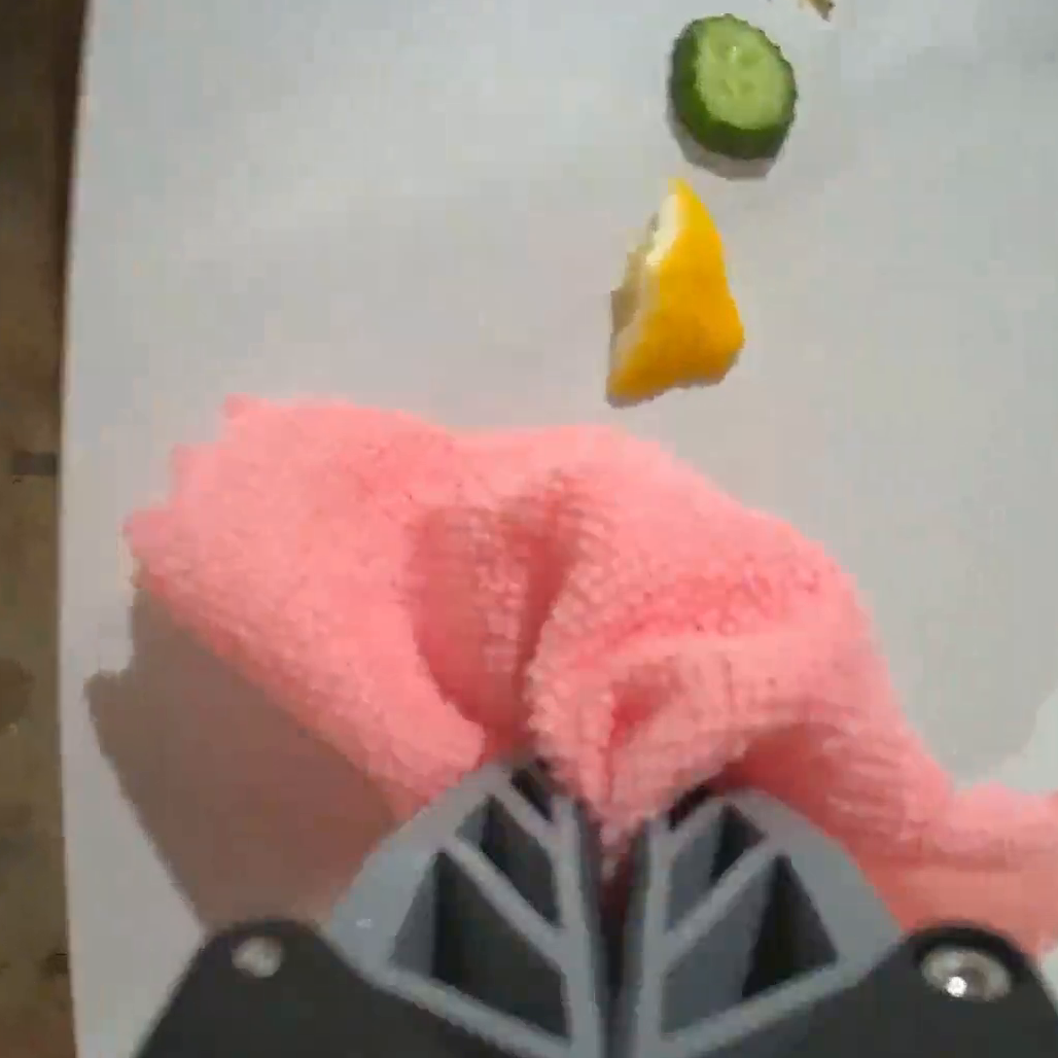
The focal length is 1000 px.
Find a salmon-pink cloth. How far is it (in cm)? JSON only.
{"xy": [446, 600], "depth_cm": 11.8}
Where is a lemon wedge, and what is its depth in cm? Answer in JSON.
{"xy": [675, 303], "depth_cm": 17.7}
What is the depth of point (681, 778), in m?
0.099
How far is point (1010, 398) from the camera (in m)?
0.233
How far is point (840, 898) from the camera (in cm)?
8.4
